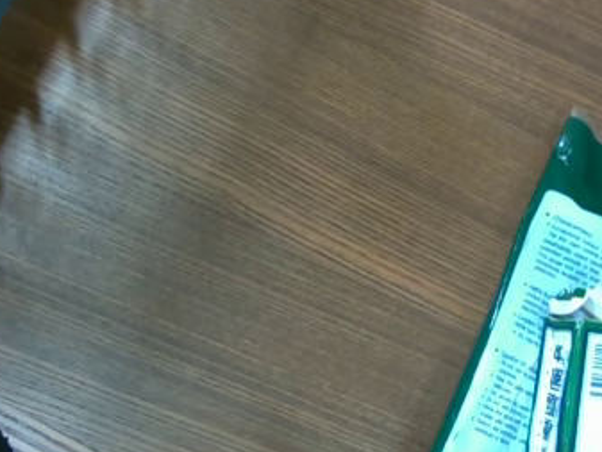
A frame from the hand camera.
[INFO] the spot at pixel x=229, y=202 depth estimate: 27 cm
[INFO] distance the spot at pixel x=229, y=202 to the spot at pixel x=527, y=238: 14 cm
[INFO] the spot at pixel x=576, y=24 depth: 29 cm
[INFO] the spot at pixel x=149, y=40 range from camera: 28 cm
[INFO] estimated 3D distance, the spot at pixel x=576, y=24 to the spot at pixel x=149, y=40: 21 cm
